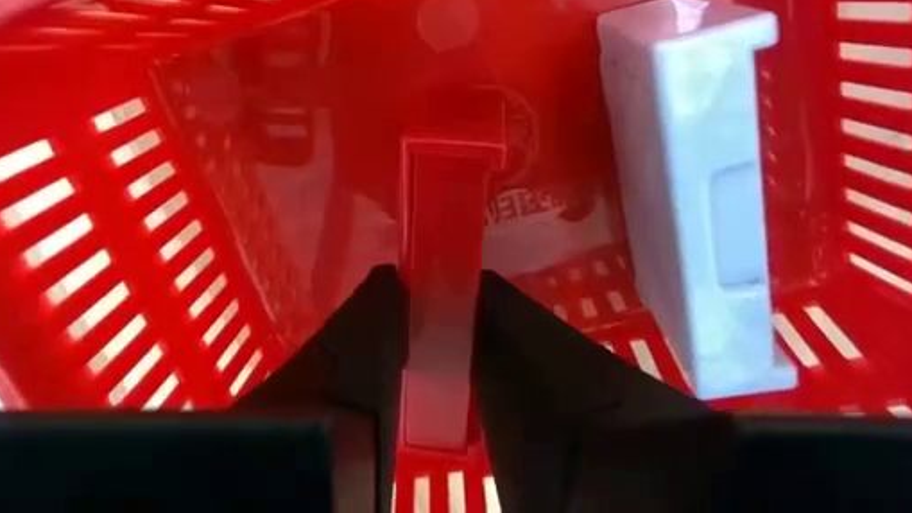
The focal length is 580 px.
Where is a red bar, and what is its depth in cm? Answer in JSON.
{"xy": [439, 289], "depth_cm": 9.3}
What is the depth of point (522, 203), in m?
0.13
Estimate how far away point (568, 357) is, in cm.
7.0
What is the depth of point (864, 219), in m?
0.11
